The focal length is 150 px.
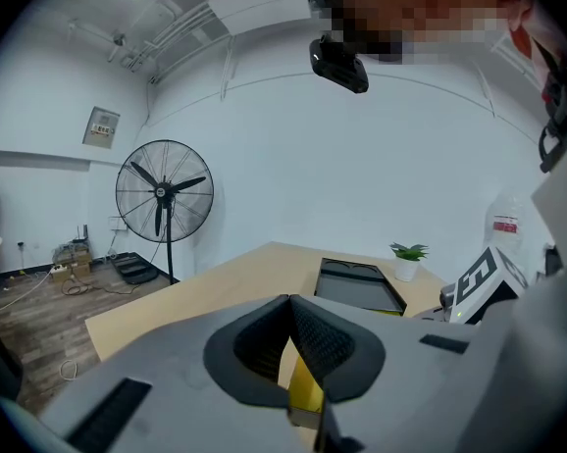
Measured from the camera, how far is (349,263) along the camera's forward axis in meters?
0.467

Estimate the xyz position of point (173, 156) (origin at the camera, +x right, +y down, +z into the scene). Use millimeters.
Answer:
(-780, -491, 844)

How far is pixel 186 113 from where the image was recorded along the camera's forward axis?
3.937ft

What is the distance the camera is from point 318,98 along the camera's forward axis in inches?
32.55

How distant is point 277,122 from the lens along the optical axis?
3.050 feet

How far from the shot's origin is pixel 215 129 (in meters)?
1.093

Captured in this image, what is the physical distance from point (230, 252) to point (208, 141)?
0.988 meters

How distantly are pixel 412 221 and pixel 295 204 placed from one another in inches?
29.40

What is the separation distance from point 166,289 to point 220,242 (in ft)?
2.842

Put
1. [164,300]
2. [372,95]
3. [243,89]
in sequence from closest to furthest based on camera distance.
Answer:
[164,300] < [372,95] < [243,89]

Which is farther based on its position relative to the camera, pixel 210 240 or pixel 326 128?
pixel 210 240

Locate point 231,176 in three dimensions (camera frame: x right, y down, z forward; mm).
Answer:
(-405, -381, 1074)

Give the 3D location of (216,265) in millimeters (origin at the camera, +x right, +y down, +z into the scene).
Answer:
(-572, 332, 1184)

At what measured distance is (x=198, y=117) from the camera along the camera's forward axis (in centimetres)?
114.8

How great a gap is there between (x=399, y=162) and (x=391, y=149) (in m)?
0.093

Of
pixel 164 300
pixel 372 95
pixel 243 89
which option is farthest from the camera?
pixel 243 89

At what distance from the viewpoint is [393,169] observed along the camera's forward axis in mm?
741

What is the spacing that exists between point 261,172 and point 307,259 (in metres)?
0.674

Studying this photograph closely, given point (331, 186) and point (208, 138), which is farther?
point (208, 138)

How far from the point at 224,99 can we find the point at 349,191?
1363 mm

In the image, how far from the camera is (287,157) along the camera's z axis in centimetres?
93.1

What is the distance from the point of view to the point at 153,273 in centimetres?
144.6

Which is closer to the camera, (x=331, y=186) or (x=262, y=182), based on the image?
(x=331, y=186)
